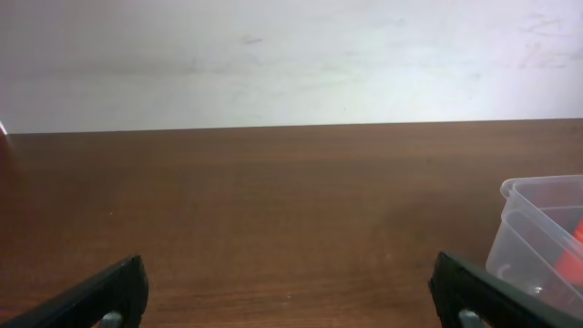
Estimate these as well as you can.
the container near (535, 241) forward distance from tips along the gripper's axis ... 115 millimeters.
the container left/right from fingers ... Right 197 millimeters.
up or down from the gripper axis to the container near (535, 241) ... Down.
